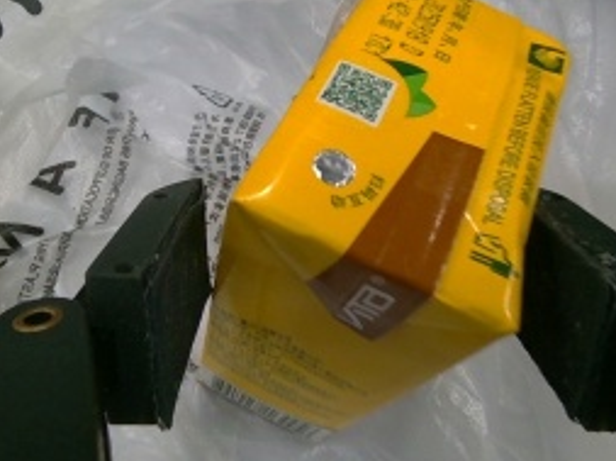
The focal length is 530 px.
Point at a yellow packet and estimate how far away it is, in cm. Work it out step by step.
Position in the image: (381, 206)
Opposite edges: (260, 152), (520, 282)
Apparent span = √((520 - 260)² + (282 - 152)²) = 291 px
Physical span ≈ 3.9 cm
Distance = focal length · physical span / apparent span = 530 · 3.9 / 291 = 7.1 cm
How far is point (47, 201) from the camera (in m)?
0.175
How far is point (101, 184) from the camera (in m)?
0.181
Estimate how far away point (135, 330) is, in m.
0.071
